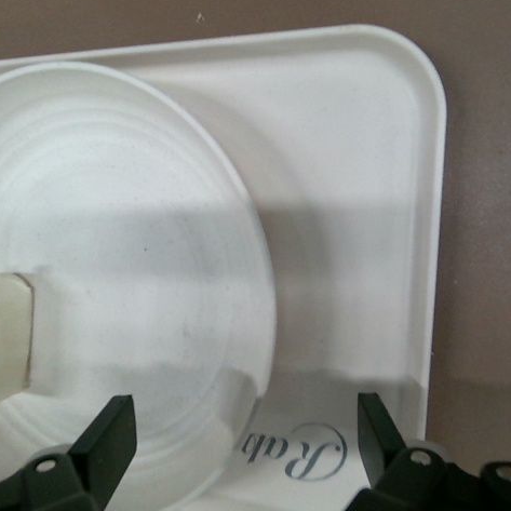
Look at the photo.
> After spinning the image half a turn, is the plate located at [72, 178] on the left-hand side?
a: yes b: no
b
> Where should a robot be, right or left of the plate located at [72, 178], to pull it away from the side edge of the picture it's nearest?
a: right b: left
a
